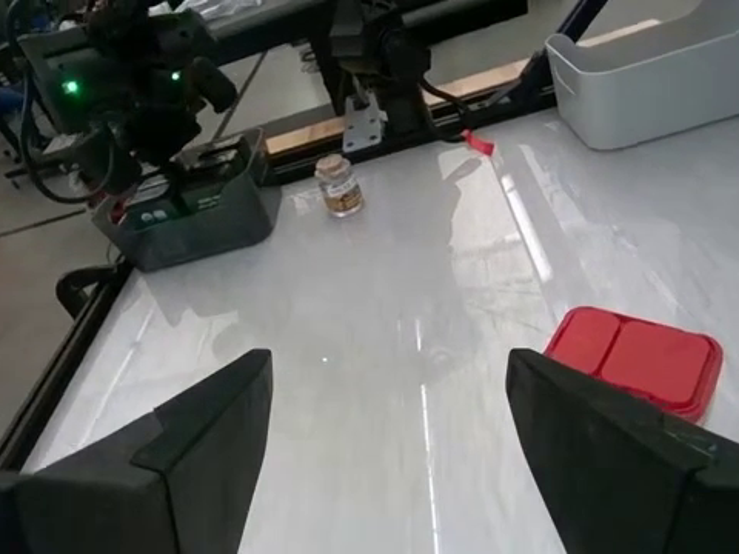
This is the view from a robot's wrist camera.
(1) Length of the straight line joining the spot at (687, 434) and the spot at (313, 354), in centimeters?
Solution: 35 cm
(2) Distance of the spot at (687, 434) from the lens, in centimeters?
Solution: 7 cm
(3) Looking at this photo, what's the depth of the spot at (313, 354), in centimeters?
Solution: 40 cm
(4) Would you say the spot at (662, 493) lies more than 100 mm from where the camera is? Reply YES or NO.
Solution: NO
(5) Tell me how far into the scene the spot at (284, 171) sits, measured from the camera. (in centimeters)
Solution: 65 cm
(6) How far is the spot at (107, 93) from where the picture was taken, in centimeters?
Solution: 40 cm
